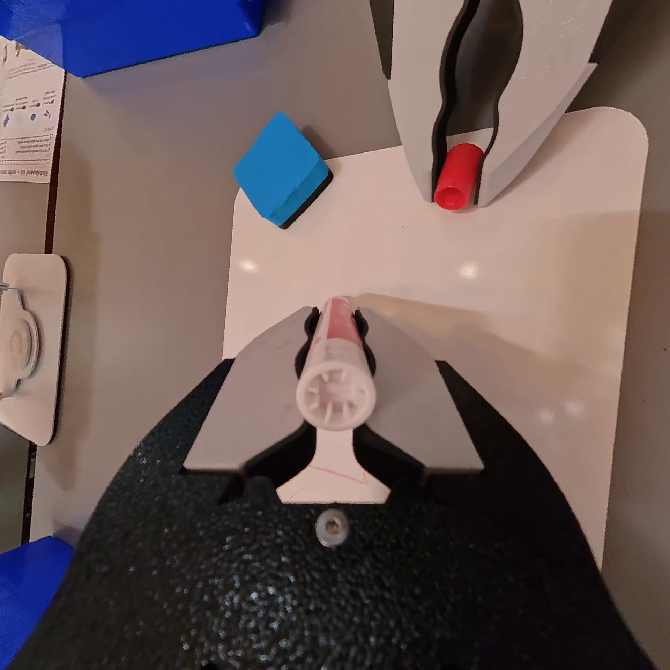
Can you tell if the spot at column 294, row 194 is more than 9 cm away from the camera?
yep

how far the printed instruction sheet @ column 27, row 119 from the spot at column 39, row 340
29.8 cm

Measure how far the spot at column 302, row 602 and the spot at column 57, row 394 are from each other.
42.9 cm

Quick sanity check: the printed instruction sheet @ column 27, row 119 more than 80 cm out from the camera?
nope

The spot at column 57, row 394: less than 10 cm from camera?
nope

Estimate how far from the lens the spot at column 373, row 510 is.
5.1 cm

